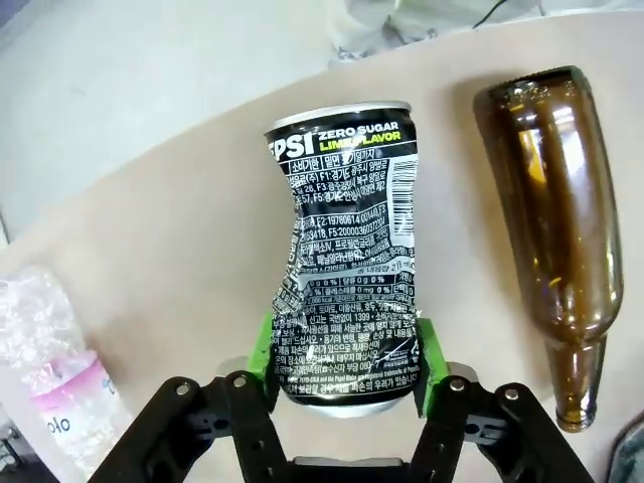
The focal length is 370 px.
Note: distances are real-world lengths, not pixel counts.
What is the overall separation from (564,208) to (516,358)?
10.4cm

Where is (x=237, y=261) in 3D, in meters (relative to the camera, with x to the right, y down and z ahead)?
(-0.040, 0.007, 0.170)

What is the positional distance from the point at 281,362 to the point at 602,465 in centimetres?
32.3

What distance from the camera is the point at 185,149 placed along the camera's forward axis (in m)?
0.158

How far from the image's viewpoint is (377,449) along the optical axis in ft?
0.644

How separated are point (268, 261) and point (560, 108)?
14.1 centimetres

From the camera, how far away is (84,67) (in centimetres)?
77.5

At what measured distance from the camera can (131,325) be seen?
17.8 centimetres

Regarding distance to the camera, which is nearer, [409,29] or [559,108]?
[559,108]

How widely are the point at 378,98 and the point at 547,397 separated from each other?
8.17 inches

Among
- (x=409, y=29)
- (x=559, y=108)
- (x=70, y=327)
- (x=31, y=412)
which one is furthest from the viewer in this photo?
(x=31, y=412)

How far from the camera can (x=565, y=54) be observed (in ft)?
0.473

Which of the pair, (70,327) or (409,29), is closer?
(409,29)

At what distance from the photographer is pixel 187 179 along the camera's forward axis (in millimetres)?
161

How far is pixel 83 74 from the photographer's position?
0.781 m

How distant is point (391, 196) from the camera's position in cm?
11.3

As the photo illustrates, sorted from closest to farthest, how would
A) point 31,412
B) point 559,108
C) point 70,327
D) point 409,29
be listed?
1. point 559,108
2. point 409,29
3. point 70,327
4. point 31,412

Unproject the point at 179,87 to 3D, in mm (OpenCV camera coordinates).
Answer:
(-345, -388, 782)

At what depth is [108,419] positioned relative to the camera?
160mm

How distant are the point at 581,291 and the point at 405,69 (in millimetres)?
124

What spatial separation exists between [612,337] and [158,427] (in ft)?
0.840

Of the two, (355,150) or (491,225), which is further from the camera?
(491,225)

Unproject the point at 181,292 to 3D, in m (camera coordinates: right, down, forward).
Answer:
(-0.071, 0.023, 0.174)
